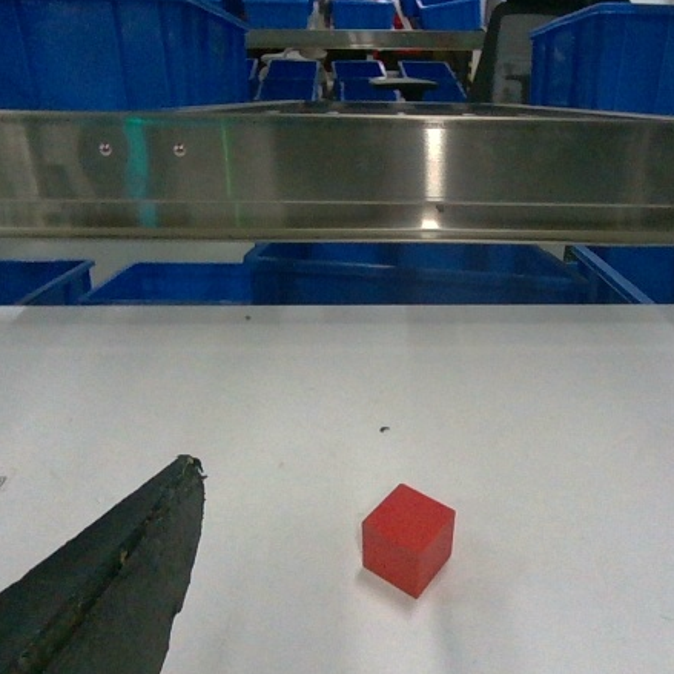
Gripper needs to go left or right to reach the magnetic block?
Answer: left
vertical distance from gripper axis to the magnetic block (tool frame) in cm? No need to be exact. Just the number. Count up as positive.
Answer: -16
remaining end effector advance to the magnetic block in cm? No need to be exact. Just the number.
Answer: 14
